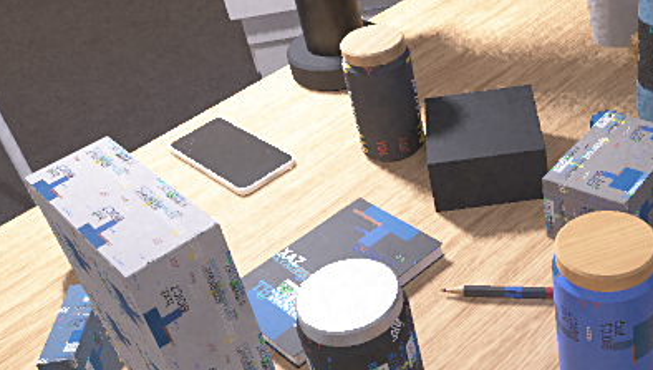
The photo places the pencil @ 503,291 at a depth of 71.9cm.
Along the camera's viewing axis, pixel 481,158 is 79.5cm out.
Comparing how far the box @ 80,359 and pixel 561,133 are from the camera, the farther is pixel 561,133.
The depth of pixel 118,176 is 57.0cm.
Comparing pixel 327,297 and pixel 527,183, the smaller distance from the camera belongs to pixel 327,297.
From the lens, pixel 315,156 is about 96.2cm away.
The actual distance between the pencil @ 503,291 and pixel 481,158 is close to 13.8cm.
